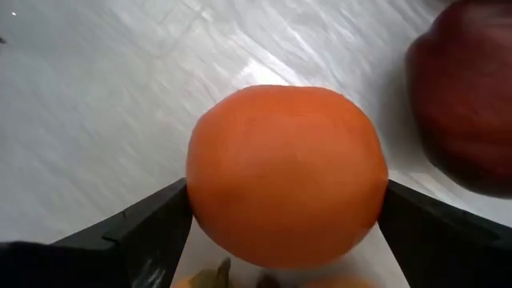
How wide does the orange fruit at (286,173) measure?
70 mm

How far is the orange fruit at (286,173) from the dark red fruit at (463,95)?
74 mm

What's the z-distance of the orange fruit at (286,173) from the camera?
80 mm

